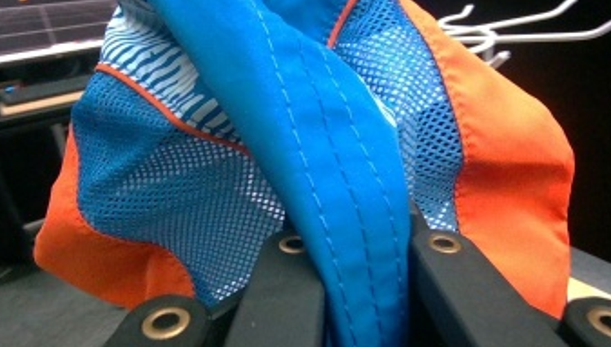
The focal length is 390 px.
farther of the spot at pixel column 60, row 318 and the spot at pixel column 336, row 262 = The spot at pixel column 60, row 318.
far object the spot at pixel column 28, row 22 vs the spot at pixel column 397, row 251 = The spot at pixel column 28, row 22.
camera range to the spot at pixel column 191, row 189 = 114 mm.
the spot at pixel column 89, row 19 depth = 1226 mm.
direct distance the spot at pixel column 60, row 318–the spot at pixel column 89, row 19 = 992 mm.
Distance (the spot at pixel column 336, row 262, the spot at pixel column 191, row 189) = 58 mm.
